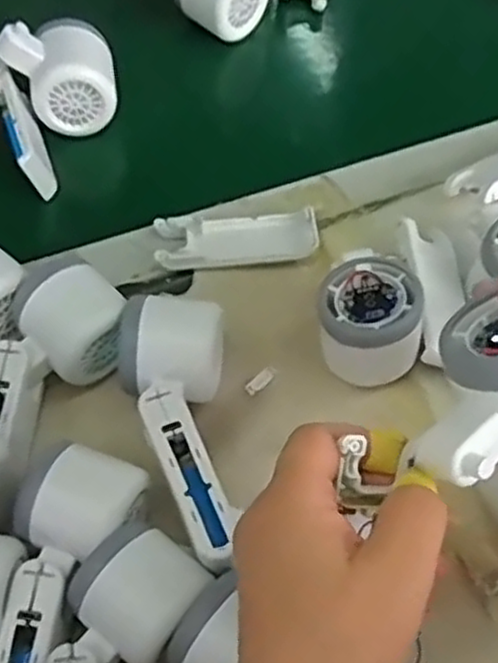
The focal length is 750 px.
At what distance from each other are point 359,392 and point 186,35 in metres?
0.341

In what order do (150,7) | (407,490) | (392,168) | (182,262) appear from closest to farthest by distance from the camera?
(407,490) → (182,262) → (392,168) → (150,7)

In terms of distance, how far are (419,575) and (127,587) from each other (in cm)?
15.9

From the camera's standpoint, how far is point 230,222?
51.5 centimetres

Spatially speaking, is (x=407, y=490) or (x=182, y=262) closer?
(x=407, y=490)

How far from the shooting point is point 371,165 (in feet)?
1.823

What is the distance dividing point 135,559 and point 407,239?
0.869 feet

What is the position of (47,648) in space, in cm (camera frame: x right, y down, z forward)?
(-9.4, 14.8, 32.6)

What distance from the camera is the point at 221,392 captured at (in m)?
0.453

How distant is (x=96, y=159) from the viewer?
0.591m

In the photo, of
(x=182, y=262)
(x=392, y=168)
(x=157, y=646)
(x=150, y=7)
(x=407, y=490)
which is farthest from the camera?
(x=150, y=7)

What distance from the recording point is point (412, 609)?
23.2 centimetres

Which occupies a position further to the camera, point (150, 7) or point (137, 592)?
point (150, 7)

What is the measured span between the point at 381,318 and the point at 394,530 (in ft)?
0.648

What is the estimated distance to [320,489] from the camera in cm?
25.3

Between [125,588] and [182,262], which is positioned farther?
[182,262]

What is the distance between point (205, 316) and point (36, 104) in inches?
8.68

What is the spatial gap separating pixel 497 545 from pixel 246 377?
174 millimetres

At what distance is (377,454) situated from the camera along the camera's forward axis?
11.33 inches

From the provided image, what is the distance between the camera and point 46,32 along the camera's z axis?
54.6 cm

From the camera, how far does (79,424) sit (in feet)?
1.464

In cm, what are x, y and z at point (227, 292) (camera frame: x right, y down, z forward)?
(-1.5, -2.3, 50.3)

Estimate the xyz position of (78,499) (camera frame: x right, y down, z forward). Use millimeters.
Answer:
(-86, 85, 365)
